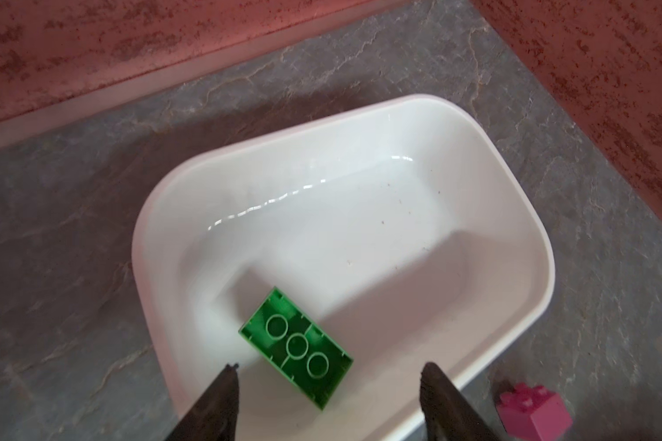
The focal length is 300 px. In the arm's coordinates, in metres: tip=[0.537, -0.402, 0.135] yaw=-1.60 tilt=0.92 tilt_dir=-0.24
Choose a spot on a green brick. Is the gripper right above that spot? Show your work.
Green brick: at (298, 348)
Spot straight below the gripper: (287, 371)
Error right in the picture ≈ 0.006 m
Error up in the picture ≈ 0.011 m
Picture right, in the arm's axes = (cos(yaw), sin(yaw)) = (cos(-1.60), sin(-1.60)) = (-0.029, -1.000)
Picture up, in the arm's axes = (-sin(yaw), cos(yaw)) = (1.000, -0.029)
Move = error right · picture right + error up · picture up = 0.006 · (-0.029, -1.000) + 0.011 · (1.000, -0.029) = (0.011, -0.006) m
New position = tip + move = (0.537, -0.402) + (0.011, -0.006) = (0.548, -0.408) m
Length of the move = √(0.011² + (-0.006)²) = 0.013 m
Lined up (within 0.02 m)? 0.013 < 0.02, so yes
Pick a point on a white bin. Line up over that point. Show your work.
White bin: at (519, 205)
Spot straight below the gripper: (287, 371)
Error right in the picture ≈ 0.162 m
Error up in the picture ≈ 0.101 m
Picture right, in the arm's axes = (cos(yaw), sin(yaw)) = (cos(-1.60), sin(-1.60)) = (-0.029, -1.000)
Picture up, in the arm's axes = (-sin(yaw), cos(yaw)) = (1.000, -0.029)
Move = error right · picture right + error up · picture up = 0.162 · (-0.029, -1.000) + 0.101 · (1.000, -0.029) = (0.096, -0.165) m
New position = tip + move = (0.537, -0.402) + (0.096, -0.165) = (0.633, -0.567) m
Length of the move = √(0.096² + (-0.165)²) = 0.191 m
Lined up before moving (within 0.02 m)? 0.191 ≥ 0.02, so no
